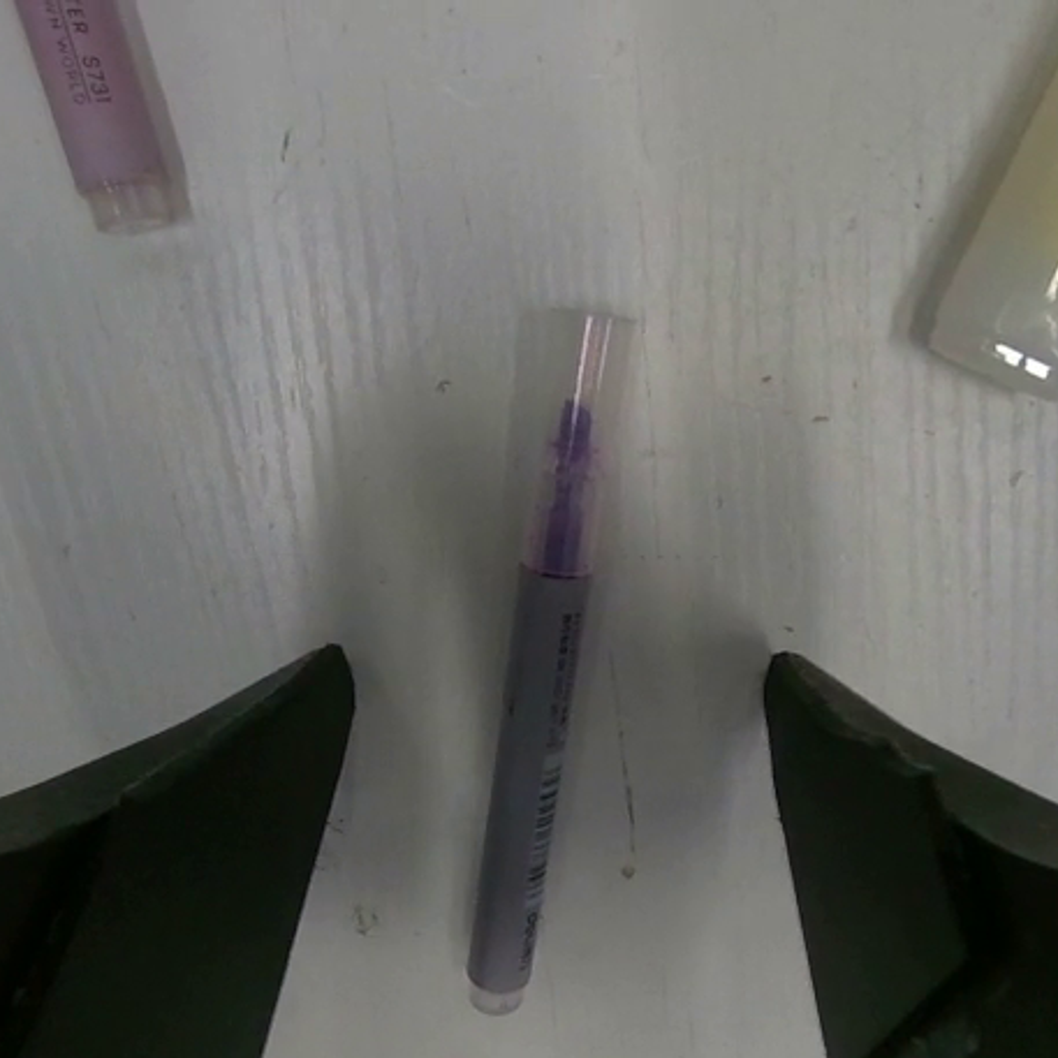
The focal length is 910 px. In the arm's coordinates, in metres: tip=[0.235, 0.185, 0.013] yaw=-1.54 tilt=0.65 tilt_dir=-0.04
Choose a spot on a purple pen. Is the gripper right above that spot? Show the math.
Purple pen: pixel (559, 542)
Spot straight below the gripper: (555, 670)
Gap right in the picture ≈ 0.001 m
Gap up in the picture ≈ 0.022 m
Picture right, in the arm's axes = (cos(yaw), sin(yaw)) = (cos(-1.54), sin(-1.54)) = (0.031, -1.000)
Picture up, in the arm's axes = (-sin(yaw), cos(yaw)) = (1.000, 0.031)
Move = gap right × picture right + gap up × picture up = 0.001 × (0.031, -1.000) + 0.022 × (1.000, 0.031) = (0.022, 0.000) m
New position = tip + move = (0.235, 0.185) + (0.022, 0.000) = (0.257, 0.185) m
Length of the move = √(0.022² + 0.000²) = 0.022 m
Lined up (within 0.02 m)? 0.022 ≥ 0.02, so no
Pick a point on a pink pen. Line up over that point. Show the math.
Pink pen: pixel (79, 52)
Spot straight below the gripper: (555, 670)
Gap right in the picture ≈ -0.064 m
Gap up in the picture ≈ 0.090 m
Picture right, in the arm's axes = (cos(yaw), sin(yaw)) = (cos(-1.54), sin(-1.54)) = (0.031, -1.000)
Picture up, in the arm's axes = (-sin(yaw), cos(yaw)) = (1.000, 0.031)
Move = gap right × picture right + gap up × picture up = -0.064 × (0.031, -1.000) + 0.090 × (1.000, 0.031) = (0.088, 0.067) m
New position = tip + move = (0.235, 0.185) + (0.088, 0.067) = (0.323, 0.252) m
Length of the move = √(0.088² + 0.067²) = 0.111 m
Lined up to begin with (within 0.02 m)? 0.111 ≥ 0.02, so no
